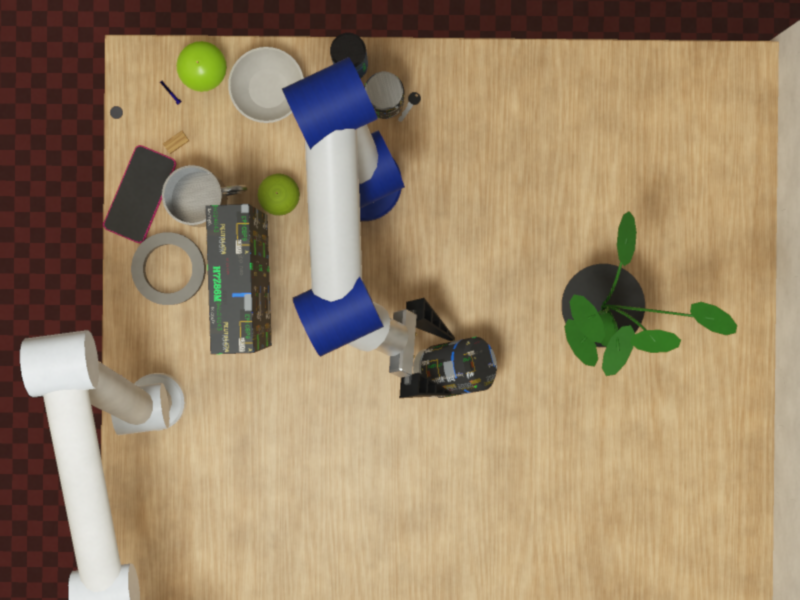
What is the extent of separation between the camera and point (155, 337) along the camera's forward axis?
2.222 meters

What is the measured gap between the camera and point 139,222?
2213mm

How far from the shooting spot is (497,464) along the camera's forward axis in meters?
2.222

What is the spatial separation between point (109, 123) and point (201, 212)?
199mm

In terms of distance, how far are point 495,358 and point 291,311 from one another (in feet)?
1.085

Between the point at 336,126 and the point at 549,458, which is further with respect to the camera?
the point at 549,458

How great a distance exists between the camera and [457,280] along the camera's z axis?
2.221 metres

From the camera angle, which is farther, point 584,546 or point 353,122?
point 584,546

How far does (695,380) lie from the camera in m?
2.221

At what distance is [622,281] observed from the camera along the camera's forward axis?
2109 millimetres

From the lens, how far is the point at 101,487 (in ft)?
5.507

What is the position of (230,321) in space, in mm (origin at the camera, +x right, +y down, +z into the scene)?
(-230, 29, 1947)

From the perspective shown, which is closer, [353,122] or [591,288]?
[353,122]

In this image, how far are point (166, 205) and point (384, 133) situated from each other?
354 millimetres

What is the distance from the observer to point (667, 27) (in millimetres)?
3091

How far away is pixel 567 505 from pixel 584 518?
0.033 metres

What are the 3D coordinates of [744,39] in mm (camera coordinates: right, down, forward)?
(743, -562, 3091)
